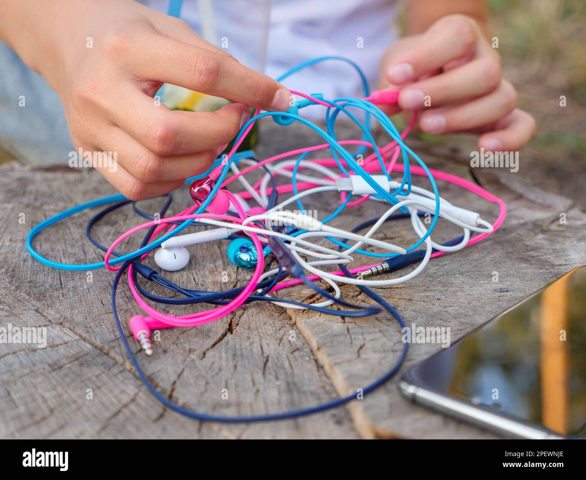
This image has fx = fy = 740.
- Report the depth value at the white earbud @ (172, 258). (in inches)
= 14.2
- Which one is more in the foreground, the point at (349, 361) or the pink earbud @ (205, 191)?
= point at (349, 361)
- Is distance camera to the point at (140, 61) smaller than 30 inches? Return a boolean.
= True
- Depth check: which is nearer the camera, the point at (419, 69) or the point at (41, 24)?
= point at (41, 24)
